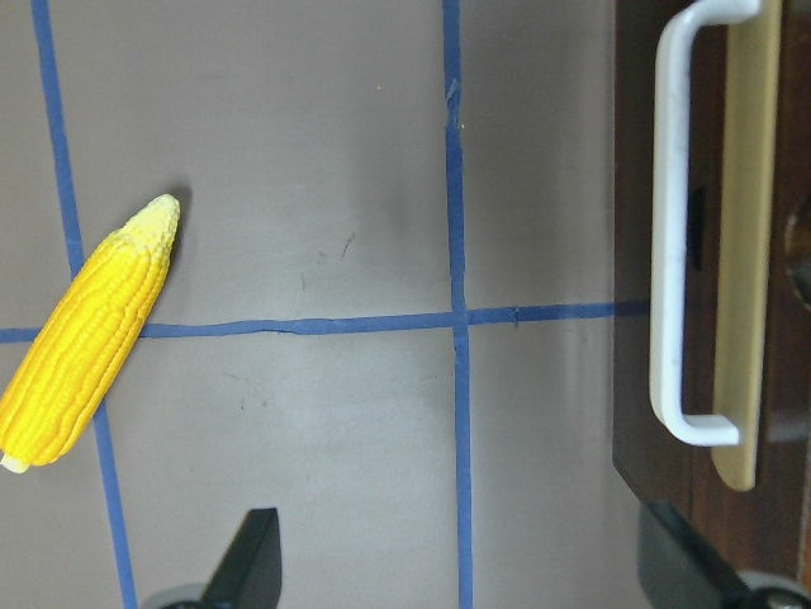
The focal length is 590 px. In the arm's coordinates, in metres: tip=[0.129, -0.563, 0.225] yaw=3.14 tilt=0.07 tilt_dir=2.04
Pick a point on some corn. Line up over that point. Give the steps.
Corn: pixel (69, 368)
Going straight down, the gripper lands at: (419, 333)
Error right in the image ≈ -0.205 m
Error up in the image ≈ -0.004 m
Image right, in the arm's axes = (cos(yaw), sin(yaw)) = (cos(3.14), sin(3.14)) = (-1.000, 0.002)
Image up, in the arm's axes = (-sin(yaw), cos(yaw)) = (-0.002, -1.000)
Move = error right × image right + error up × image up = -0.205 × (-1.000, 0.002) + (-0.004) × (-0.002, -1.000) = (0.205, 0.004) m
Target = tip + move = (0.129, -0.563) + (0.205, 0.004) = (0.334, -0.559) m
Distance to move = √(0.205² + 0.004²) = 0.205 m
Already lined up (within 0.02 m)? 0.205 ≥ 0.02, so no
